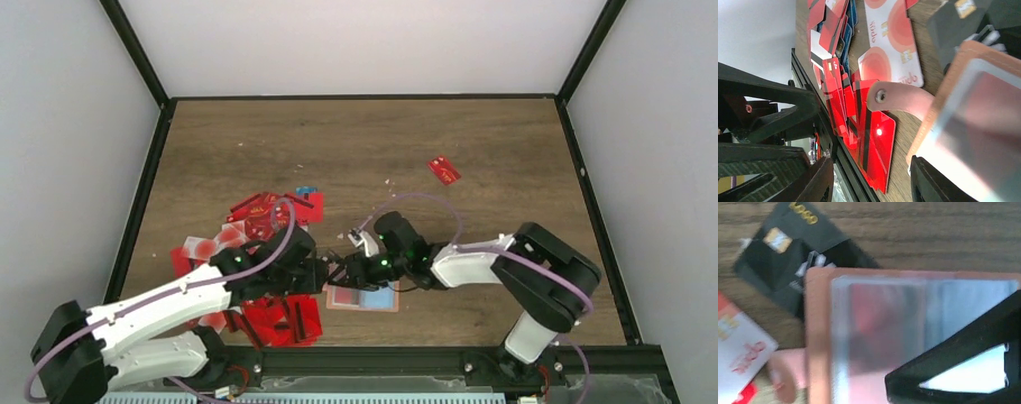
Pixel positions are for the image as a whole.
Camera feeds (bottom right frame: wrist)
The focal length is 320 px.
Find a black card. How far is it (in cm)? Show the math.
Position in the image: (793, 249)
Opposite edges: (773, 302), (835, 226)
Size in pixels = sqrt((835 - 773)^2 + (302 - 226)^2) = 98 px
Actual size ≈ 5.3 cm
Depth = focal length * actual size / size in pixels = 320 * 5.3 / 98 = 17.3 cm
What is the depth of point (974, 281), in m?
0.200
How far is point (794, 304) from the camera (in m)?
0.168
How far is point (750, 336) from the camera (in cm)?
15.9
